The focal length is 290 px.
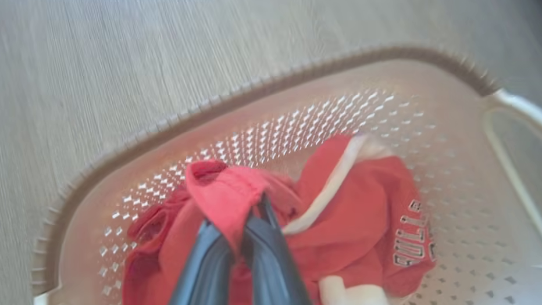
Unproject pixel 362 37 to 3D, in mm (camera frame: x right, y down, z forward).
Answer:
(119, -152, 376)

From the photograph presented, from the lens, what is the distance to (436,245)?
0.833ft

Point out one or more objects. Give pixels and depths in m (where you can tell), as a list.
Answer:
- clothing [367,219]: 0.198 m
- basket [123,146]

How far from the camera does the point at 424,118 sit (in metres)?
0.211

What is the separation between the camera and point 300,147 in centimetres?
26.8

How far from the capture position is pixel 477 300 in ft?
0.721

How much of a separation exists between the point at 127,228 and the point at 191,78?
0.200 m

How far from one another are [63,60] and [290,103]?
0.310 metres

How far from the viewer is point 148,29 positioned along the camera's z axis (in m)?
0.348

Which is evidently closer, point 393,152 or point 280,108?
point 280,108

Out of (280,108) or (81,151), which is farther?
(81,151)

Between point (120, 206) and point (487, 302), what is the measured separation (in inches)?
10.69

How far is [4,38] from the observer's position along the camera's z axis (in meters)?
0.326

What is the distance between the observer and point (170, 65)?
0.341 m

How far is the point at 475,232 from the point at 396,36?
27.0 cm

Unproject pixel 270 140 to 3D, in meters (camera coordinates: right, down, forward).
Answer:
(-0.001, -0.010, 0.241)

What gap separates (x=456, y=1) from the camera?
15.87 inches
